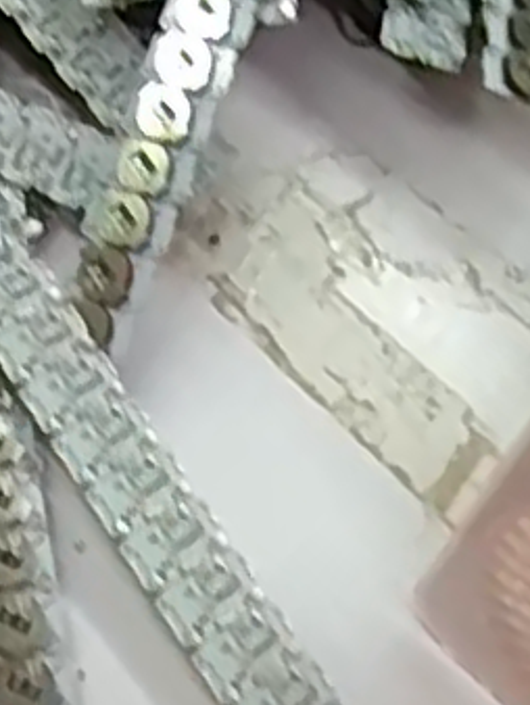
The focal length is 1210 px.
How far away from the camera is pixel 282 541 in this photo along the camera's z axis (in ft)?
1.173

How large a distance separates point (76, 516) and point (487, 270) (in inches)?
6.65

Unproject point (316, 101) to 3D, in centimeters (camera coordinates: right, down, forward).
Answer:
(1.9, -9.4, 45.3)

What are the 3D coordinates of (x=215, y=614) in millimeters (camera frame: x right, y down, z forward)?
(-14, 73, 338)

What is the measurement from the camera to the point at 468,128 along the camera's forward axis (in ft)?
1.499

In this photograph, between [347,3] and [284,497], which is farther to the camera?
[347,3]

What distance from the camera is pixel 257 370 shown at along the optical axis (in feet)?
1.273

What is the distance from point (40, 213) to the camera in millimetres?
405

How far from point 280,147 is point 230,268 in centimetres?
5.4

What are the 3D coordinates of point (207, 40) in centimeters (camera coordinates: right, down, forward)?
(-1.8, -9.9, 38.2)

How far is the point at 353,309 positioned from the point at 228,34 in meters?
0.100

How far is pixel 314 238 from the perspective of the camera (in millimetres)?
426

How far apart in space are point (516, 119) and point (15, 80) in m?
0.185

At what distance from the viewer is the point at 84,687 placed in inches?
13.17

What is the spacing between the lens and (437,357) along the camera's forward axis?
40.8 cm

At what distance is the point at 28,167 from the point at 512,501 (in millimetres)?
204

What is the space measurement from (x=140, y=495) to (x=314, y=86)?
0.185m

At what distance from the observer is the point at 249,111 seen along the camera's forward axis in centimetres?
44.2

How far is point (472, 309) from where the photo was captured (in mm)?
420

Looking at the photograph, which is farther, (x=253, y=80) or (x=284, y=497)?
(x=253, y=80)
